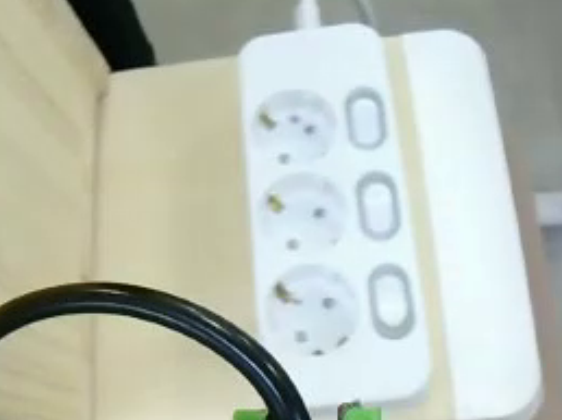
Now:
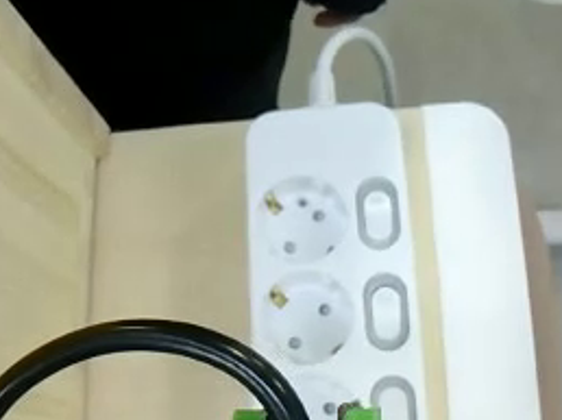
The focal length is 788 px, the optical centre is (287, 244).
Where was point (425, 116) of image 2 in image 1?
[406, 43]
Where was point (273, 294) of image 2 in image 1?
[270, 200]
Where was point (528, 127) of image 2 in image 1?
[510, 112]
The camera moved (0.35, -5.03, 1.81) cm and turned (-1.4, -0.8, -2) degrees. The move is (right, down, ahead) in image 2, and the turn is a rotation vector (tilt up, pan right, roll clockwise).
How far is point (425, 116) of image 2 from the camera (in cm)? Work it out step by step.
Same point in image 1: (406, 43)
Lens distortion: too large to triangulate
Depth by eye ≈ 37.3 cm
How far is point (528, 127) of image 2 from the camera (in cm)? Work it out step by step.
Same point in image 1: (510, 112)
Lens distortion: too large to triangulate
Depth by eye ≈ 137.5 cm
